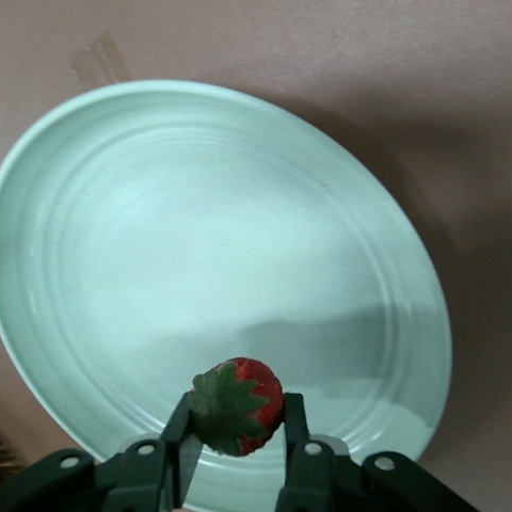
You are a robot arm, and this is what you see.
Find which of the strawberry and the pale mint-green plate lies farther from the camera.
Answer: pale mint-green plate
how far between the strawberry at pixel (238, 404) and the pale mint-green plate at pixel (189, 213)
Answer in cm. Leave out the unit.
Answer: 7.6
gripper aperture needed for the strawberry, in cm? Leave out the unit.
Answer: 3.2
